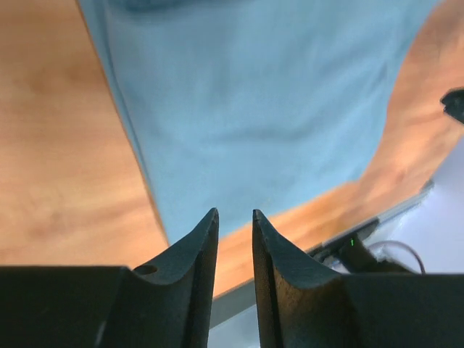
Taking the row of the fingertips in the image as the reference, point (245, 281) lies below it.
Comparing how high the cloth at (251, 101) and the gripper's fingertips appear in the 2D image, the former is higher.
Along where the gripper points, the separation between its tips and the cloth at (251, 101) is 9.2 centimetres.
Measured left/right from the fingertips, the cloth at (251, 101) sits 1.1 centimetres to the right.
